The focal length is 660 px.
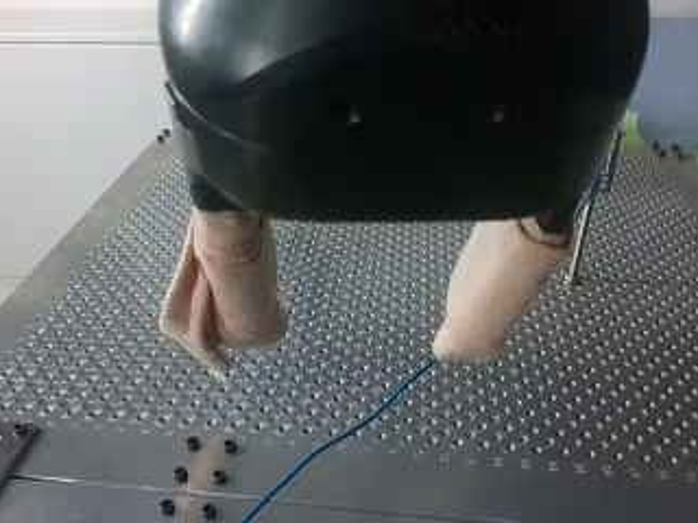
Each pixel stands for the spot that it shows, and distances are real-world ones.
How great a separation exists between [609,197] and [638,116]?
0.33 metres

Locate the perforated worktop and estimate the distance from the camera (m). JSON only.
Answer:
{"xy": [624, 417], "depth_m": 0.554}

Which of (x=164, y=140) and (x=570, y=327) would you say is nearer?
(x=570, y=327)

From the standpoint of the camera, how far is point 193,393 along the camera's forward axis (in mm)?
577

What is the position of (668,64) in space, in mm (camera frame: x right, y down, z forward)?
(591, -365, 1264)

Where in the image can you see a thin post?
[579,247]

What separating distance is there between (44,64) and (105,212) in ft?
2.80

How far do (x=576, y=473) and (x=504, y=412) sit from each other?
0.08 metres

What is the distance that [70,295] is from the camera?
707 millimetres

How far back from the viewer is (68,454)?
1.696 feet

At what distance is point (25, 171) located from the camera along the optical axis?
1711mm

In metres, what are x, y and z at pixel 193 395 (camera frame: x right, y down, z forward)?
(-0.137, 0.118, 0.575)

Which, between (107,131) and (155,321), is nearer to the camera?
(155,321)

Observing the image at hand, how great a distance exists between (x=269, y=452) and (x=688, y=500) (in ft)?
1.02

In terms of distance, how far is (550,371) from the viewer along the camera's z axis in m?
0.60

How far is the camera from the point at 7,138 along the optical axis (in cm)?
166.0

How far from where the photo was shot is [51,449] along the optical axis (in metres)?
0.52

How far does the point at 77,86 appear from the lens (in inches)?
60.81

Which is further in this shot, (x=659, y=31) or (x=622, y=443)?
(x=659, y=31)
